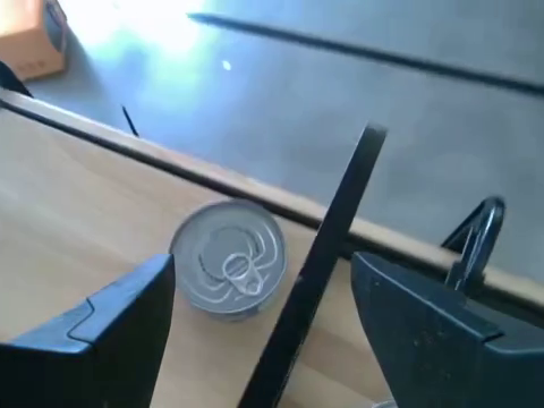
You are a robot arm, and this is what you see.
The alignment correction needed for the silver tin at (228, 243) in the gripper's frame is 15 mm left and 64 mm down.
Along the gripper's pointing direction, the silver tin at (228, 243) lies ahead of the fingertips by 145 mm.
